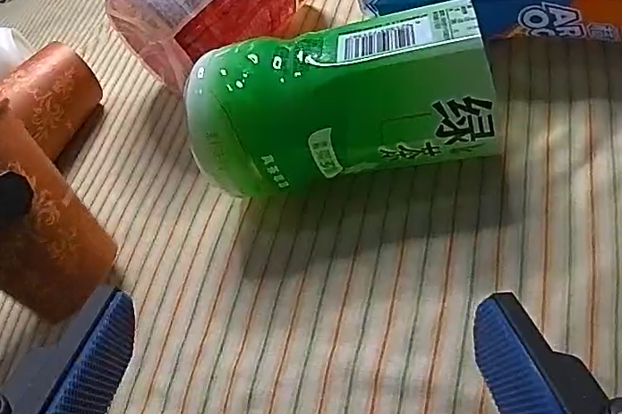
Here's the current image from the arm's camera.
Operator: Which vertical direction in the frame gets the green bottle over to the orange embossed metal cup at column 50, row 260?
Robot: down
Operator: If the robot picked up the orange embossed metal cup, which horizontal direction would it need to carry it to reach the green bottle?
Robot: right
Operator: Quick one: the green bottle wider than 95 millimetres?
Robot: nope
